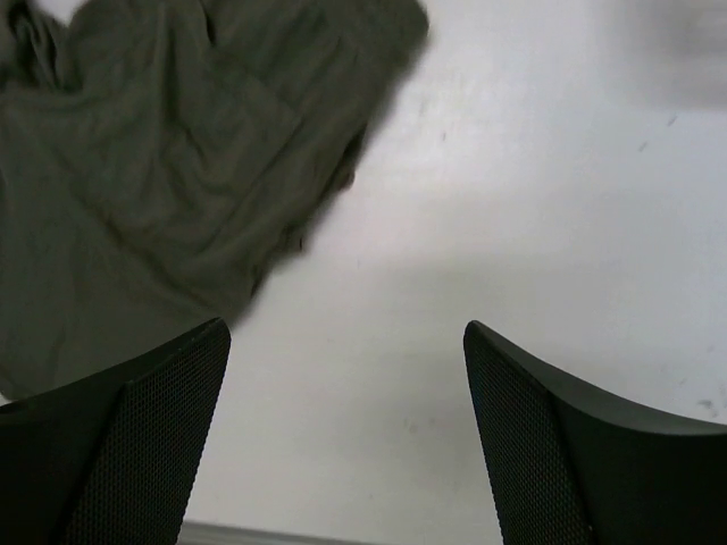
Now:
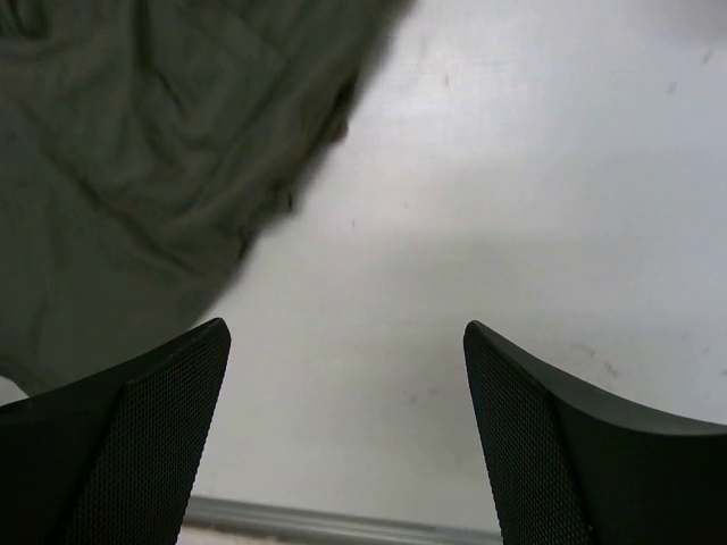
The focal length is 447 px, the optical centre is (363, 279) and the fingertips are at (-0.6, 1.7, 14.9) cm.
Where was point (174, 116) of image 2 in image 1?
[196, 164]
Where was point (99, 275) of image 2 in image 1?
[118, 308]
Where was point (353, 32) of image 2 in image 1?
[362, 93]
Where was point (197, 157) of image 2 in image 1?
[216, 201]
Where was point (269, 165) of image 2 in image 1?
[284, 210]
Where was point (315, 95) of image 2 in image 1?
[327, 147]
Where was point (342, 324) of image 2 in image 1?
[347, 354]
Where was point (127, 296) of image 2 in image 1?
[144, 329]
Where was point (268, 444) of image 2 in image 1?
[273, 470]
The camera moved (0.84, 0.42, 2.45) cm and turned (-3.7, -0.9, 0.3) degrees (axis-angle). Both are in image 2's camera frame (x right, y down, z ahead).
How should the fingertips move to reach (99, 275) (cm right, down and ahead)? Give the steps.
Same point in image 1: (118, 308)
Lens distortion: small
Without the rotation = (118, 308) rotated by (3.7, 0.9, -0.3) degrees = (128, 280)
Parallax in x = 128 - 99 = 29 px
Pixels from centre = 128 - 363 = -235 px
Depth = (focal length · move right - pixels from centre · move ahead) / parallax = (447 · 0.84 - (-235) · 2.45) / 29 = (375.48 - (-575.75)) / 29 = 951.23 / 29 = 32.8 cm
Right of the camera ≈ -19.7 cm
Down from the camera ≈ -0.3 cm
Offset = (right, down, depth) - fingertips = (-19.7, -0.3, 32.8) - (-0.6, 1.7, 14.9) = (-19.1, -2.0, 17.9) cm
Between the fingers? no
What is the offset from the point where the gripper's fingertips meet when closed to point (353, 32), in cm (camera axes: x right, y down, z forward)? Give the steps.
Same point in image 1: (362, 93)
Lens distortion: small
Without the rotation = (362, 93) rotated by (3.7, 0.9, -0.3) degrees = (368, 58)
Parallax in y = 58 - 32 = 26 px
Pixels from centre = 58 - 279 = -221 px
Depth = (focal length · move down - pixels from centre · move ahead) / parallax = (447 · 0.42 - (-221) · 2.45) / 26 = (187.74 - (-541.45)) / 26 = 729.19 / 26 = 28.0 cm
Right of the camera ≈ -0.6 cm
Down from the camera ≈ -15.7 cm
Offset = (right, down, depth) - fingertips = (-0.6, -15.7, 28.0) - (-0.6, 1.7, 14.9) = (0.0, -17.4, 13.1) cm
Between the fingers? no
